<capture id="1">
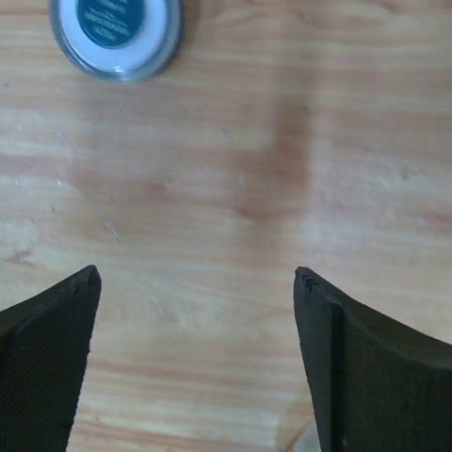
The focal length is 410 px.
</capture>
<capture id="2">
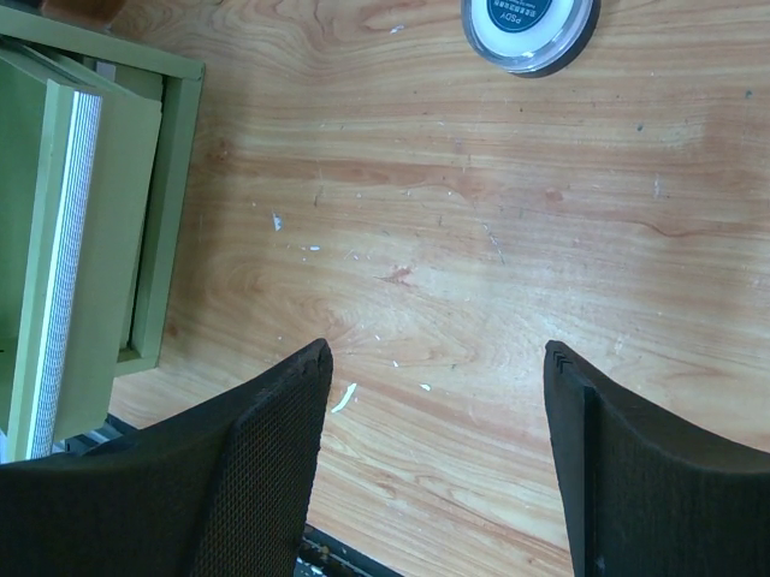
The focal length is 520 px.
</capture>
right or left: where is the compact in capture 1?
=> Left.
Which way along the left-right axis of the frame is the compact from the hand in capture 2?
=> Right.
